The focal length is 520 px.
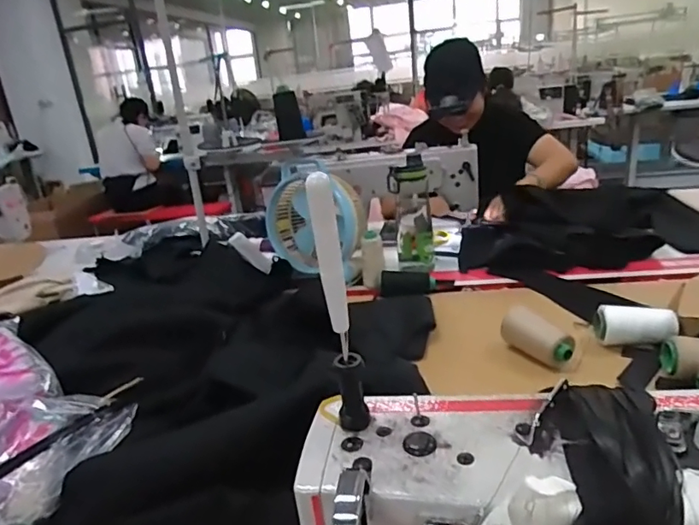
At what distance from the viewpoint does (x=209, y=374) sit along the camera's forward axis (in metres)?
0.631

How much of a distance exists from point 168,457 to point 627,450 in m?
0.392

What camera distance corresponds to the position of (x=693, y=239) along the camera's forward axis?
3.585 ft

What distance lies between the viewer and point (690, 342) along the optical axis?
64.9 centimetres

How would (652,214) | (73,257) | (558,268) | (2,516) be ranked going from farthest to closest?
(73,257)
(652,214)
(558,268)
(2,516)

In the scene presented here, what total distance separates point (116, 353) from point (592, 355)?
66.0 cm

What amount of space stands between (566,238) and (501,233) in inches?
7.35

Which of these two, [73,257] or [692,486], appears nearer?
[692,486]

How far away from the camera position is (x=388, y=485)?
0.247m

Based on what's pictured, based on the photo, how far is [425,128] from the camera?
155.0 centimetres

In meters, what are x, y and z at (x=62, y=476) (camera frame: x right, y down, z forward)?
(-0.254, 0.190, 0.457)

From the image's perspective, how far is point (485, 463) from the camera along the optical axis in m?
0.249

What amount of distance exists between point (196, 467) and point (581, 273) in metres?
0.804

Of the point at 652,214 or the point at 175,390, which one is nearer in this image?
the point at 175,390

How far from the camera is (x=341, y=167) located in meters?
1.218

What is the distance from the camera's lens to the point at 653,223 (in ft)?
3.806

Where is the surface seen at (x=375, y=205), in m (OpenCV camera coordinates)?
(0.090, -0.196, 1.781)

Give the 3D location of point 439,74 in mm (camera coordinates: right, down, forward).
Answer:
(245, -510, 1402)

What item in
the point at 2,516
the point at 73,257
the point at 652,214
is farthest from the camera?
the point at 73,257

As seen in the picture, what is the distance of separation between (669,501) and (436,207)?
1276mm

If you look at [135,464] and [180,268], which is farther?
[180,268]

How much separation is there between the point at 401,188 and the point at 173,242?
0.570 meters

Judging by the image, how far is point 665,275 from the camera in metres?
0.957
